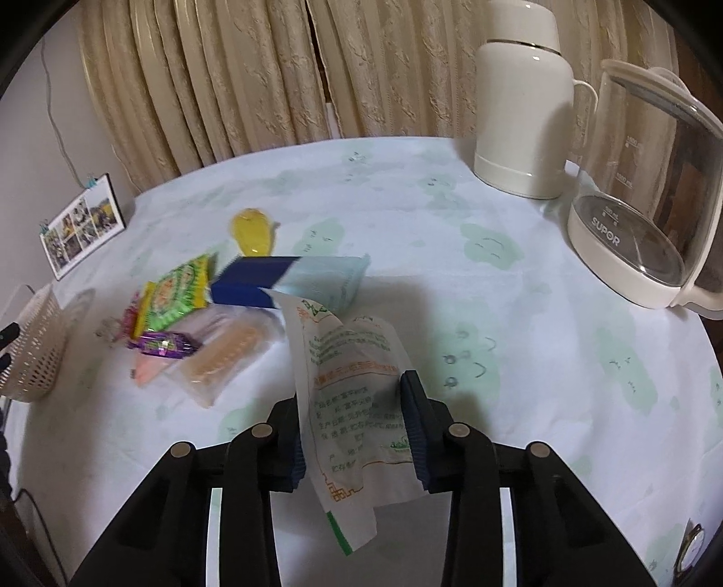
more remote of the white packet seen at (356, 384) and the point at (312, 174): point at (312, 174)
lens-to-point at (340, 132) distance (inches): 30.0
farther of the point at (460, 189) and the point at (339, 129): point at (339, 129)
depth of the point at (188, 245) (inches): 11.5
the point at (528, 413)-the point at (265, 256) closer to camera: point at (528, 413)
